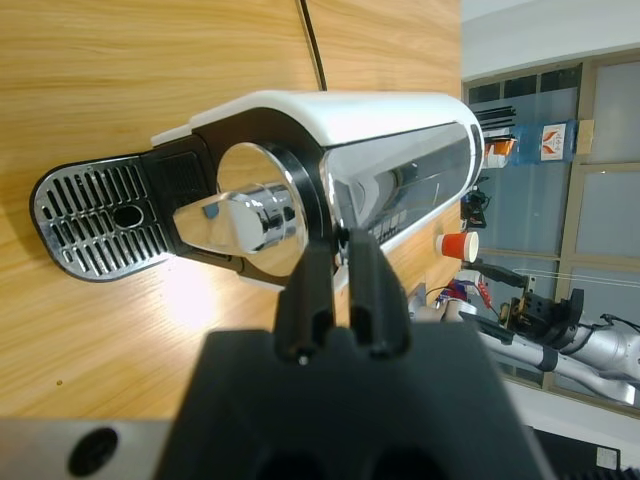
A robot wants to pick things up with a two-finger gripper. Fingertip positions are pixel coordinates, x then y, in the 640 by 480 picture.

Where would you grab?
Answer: [[366, 86], [386, 233]]

